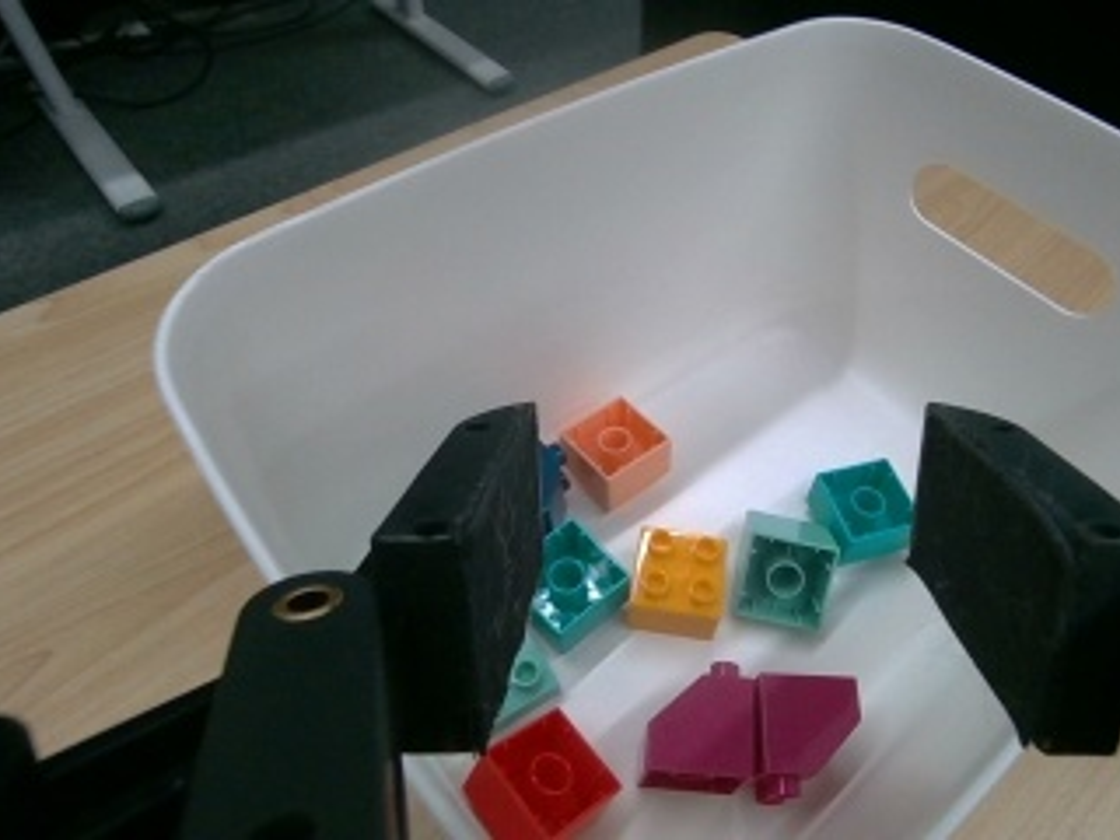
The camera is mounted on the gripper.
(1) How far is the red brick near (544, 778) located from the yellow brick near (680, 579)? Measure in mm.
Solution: 77 mm.
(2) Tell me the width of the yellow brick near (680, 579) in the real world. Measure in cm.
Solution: 3.1 cm.
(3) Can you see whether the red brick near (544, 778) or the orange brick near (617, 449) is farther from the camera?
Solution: The orange brick.
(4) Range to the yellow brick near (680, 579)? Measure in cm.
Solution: 26.4 cm.
